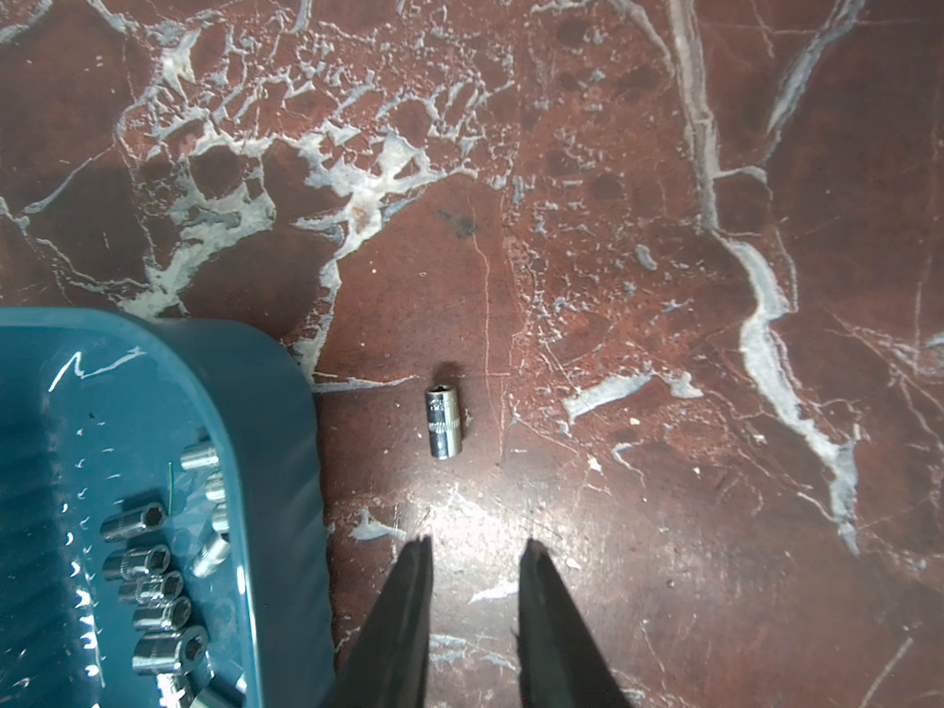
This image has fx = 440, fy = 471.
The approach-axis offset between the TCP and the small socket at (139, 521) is 7 cm.
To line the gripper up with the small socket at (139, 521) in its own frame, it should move 15 cm left and 8 cm down.
